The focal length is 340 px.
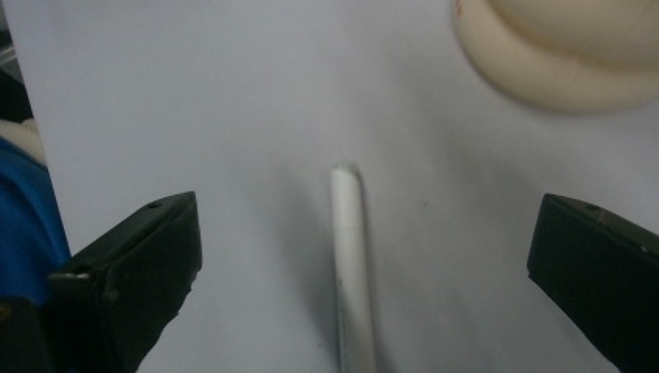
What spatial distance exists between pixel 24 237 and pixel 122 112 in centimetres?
8.3

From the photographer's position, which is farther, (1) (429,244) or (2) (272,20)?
(2) (272,20)

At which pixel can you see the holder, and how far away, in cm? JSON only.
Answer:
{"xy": [568, 55], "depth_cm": 11.6}

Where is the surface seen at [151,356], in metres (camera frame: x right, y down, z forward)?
(-0.075, 0.073, 0.143)

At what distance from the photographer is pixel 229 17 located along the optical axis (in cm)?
18.2

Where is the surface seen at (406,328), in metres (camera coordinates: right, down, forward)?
(0.031, 0.057, 0.134)

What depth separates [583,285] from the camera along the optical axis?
74mm

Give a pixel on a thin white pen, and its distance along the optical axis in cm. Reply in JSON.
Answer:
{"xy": [352, 257], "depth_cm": 13.4}

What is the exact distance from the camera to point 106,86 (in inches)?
7.05

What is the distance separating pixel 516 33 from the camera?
0.404ft

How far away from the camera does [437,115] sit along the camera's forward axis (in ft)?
0.509

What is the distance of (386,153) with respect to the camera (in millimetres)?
153

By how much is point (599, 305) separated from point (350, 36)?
14.9cm

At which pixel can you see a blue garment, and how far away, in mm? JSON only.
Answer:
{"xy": [27, 226], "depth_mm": 179}

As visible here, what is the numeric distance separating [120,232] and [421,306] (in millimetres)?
112

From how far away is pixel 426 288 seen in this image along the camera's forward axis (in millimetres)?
137

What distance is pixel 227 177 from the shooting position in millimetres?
159

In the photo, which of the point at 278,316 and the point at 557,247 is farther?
the point at 278,316

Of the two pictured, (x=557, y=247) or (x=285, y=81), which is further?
(x=285, y=81)

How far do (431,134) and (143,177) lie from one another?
0.138m
